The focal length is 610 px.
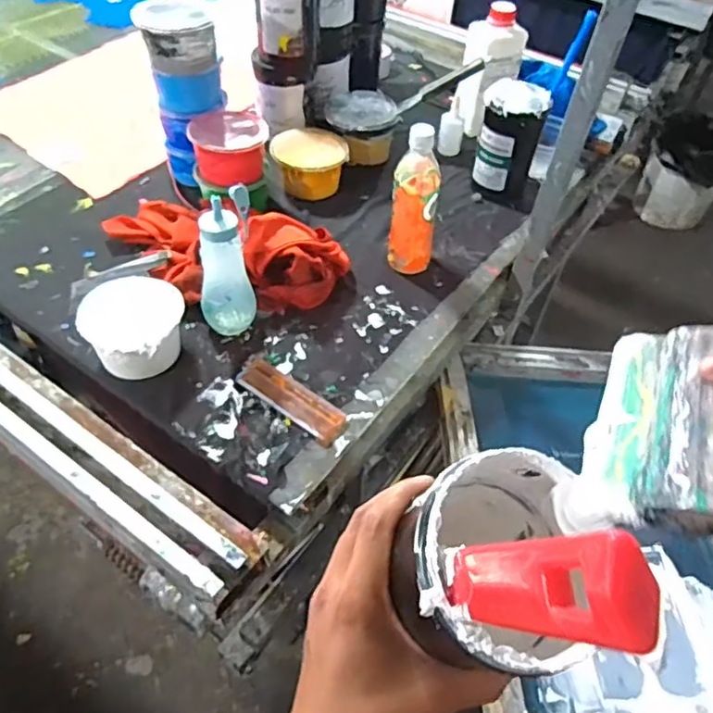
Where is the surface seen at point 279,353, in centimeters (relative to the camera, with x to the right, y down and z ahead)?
(-10.1, -0.4, 79.9)

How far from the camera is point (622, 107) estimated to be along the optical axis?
1.377 meters

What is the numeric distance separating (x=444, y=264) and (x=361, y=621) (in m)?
0.709

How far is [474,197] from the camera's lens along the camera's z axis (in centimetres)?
107.7

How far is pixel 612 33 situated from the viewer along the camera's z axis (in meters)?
0.695

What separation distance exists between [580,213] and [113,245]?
911 millimetres

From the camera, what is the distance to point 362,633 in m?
0.312

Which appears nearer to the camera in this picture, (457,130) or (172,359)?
(172,359)

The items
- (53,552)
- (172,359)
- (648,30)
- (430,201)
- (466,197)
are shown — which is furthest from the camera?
(648,30)

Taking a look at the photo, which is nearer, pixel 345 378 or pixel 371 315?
pixel 345 378

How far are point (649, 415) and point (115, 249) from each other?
819 mm

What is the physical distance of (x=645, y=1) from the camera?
6.627 ft

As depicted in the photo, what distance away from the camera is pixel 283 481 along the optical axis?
679 millimetres

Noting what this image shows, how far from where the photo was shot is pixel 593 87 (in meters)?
0.735

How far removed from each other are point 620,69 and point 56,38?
187.4 centimetres

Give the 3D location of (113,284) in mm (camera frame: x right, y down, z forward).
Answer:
(-298, -88, 753)

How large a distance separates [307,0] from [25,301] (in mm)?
632

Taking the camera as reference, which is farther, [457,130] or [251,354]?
[457,130]

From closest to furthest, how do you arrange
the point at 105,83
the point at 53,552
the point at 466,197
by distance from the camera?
the point at 466,197 < the point at 105,83 < the point at 53,552

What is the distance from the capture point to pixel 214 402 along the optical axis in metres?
0.739

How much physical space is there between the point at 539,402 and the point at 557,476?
65.0 centimetres

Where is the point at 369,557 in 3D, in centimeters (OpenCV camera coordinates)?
(0.7, 10.6, 32.4)

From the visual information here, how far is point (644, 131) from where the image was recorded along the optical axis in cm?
248.3
